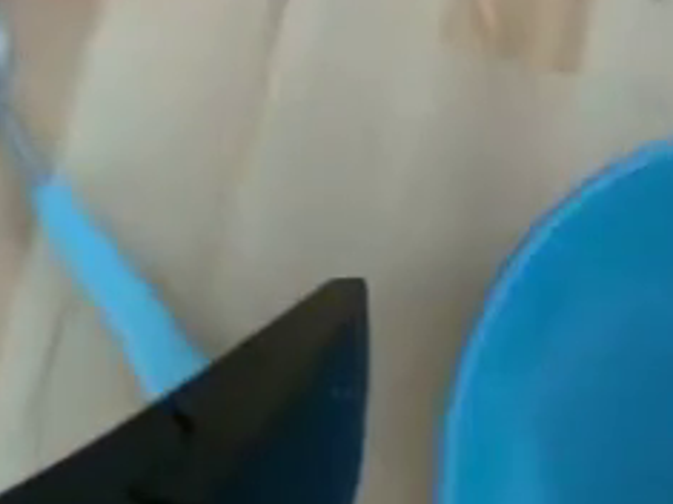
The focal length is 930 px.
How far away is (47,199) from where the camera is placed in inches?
9.73

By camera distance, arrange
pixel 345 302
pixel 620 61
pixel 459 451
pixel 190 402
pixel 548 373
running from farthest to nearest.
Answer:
pixel 620 61 → pixel 548 373 → pixel 459 451 → pixel 345 302 → pixel 190 402

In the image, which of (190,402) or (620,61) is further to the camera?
(620,61)

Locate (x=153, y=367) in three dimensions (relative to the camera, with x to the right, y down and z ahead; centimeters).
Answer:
(-4.3, 2.7, 23.9)

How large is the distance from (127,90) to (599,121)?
13.2 centimetres

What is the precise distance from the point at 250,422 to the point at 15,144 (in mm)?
193

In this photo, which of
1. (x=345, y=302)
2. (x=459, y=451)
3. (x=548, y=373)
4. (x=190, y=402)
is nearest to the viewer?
(x=190, y=402)

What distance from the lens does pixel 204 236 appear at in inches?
9.90

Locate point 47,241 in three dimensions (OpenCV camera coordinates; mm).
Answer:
(-71, -3, 248)

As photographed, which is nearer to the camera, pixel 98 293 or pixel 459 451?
pixel 459 451

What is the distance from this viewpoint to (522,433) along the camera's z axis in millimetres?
243

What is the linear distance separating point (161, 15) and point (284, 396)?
197 millimetres

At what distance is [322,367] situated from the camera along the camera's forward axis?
85 millimetres

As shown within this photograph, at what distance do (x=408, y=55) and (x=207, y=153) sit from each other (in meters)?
0.06

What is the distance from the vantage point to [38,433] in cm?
24.3

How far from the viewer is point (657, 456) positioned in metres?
0.25

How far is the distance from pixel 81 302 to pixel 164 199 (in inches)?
1.27

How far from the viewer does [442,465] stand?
0.601 feet

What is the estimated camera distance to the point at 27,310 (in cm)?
24.6

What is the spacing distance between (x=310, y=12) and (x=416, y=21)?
0.03 metres

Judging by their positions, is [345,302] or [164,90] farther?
[164,90]

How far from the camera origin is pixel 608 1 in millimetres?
270

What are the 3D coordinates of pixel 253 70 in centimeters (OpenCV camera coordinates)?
(-2.2, -5.0, 25.7)
